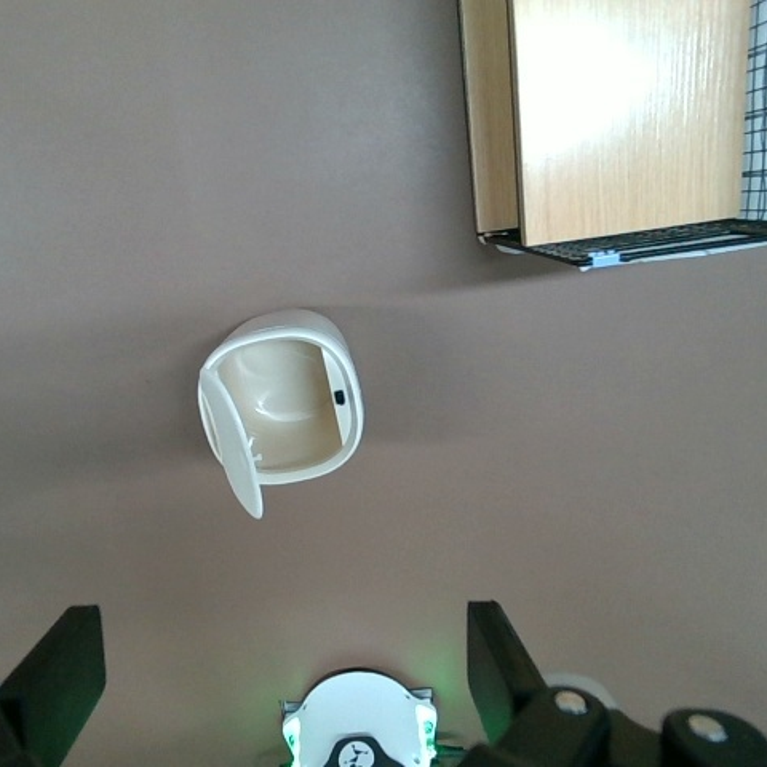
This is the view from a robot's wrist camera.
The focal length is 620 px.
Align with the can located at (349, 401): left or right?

Looks like right.

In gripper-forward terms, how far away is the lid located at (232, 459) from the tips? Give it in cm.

35.6 cm ahead.

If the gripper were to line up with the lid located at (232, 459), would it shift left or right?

My answer: left.

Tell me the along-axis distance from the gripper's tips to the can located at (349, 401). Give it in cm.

35.2 cm forward.

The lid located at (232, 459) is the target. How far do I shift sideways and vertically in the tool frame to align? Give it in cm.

Shift 7.4 cm left and 5.5 cm down.

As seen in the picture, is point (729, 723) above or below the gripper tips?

Point (729, 723) appears below the gripper tips in the picture.

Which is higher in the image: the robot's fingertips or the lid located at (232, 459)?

In the image, the lid located at (232, 459) appears higher than the robot's fingertips.

